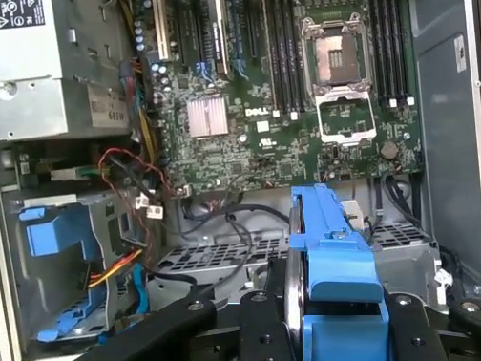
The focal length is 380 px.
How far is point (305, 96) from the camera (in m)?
0.453
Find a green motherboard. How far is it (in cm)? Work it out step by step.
Position in the image: (273, 39)
Edge pixels: (145, 73), (409, 44)
Size in pixels = sqrt((409 - 145)**2 + (73 - 44)**2) = 266 px
Actual size ~ 31.8 cm
Distance from the camera = focal length * actual size / size in pixels = 380 * 31.8 / 266 = 45.4 cm
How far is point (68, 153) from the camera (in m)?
0.387
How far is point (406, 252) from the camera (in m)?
0.384
